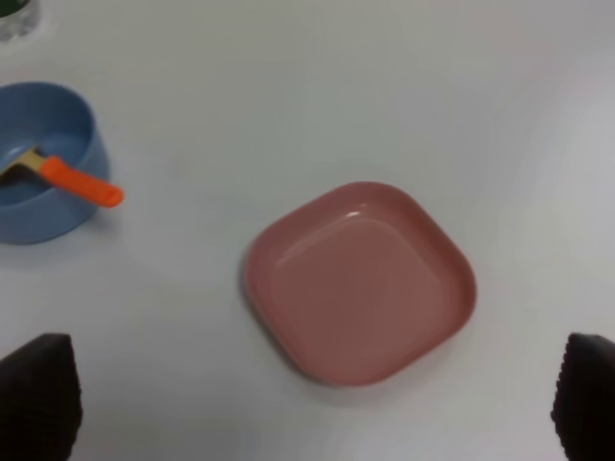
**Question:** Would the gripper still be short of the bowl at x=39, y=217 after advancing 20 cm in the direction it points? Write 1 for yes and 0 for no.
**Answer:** 1

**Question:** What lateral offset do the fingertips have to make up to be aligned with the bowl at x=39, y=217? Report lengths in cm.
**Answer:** From here, 18.3 cm to the left.

